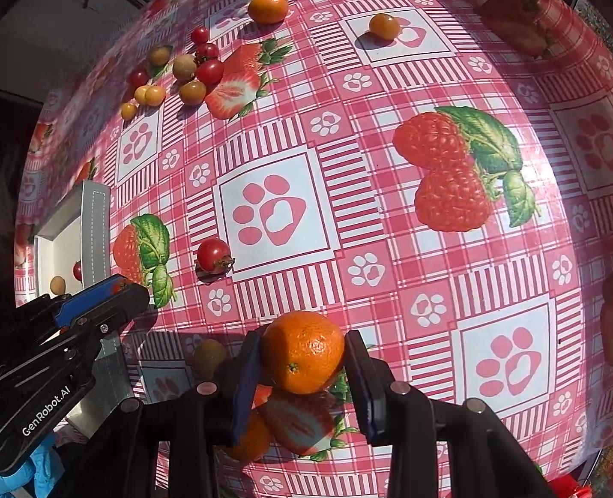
How much distance separates the camera from the tray at (94, 219)? 19.2 cm
How much distance separates the camera from point (355, 460)? 13.1 cm
How much distance separates the camera from the orange at (303, 357)? 10.0 cm
How much distance separates the camera from point (427, 223)? 13.6 cm
How much distance separates the camera from point (94, 309)? 10.6 cm
